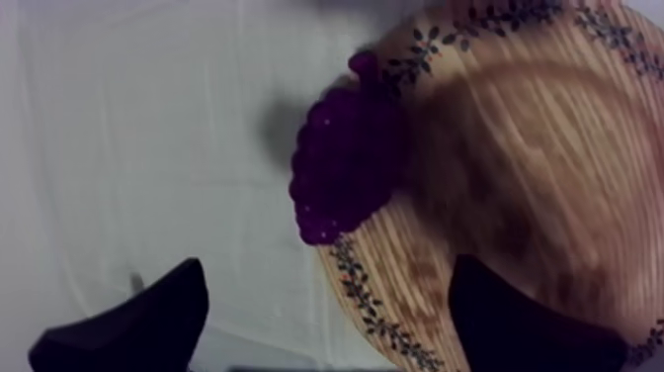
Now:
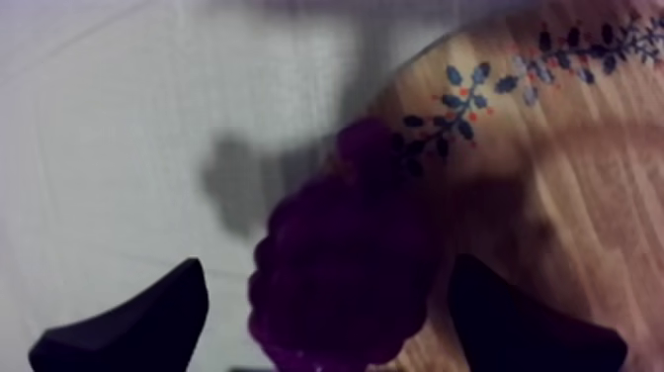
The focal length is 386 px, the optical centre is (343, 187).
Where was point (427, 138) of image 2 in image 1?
[402, 72]
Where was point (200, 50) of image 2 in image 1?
[259, 23]
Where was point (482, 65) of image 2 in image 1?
[434, 28]
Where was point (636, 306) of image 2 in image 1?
[563, 197]
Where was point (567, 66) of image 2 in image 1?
[487, 27]
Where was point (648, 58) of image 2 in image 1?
[542, 20]
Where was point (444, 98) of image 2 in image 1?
[412, 48]
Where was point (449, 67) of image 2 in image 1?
[415, 30]
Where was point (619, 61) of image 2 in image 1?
[521, 23]
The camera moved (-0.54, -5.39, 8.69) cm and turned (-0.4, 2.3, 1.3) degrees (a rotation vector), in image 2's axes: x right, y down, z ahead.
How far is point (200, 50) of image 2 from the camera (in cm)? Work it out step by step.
In image 1: (259, 23)
Lens distortion: too large to triangulate
Depth ≈ 16.4 cm
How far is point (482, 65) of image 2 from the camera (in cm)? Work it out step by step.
In image 1: (434, 28)
Lens distortion: too large to triangulate
Depth ≈ 12.4 cm
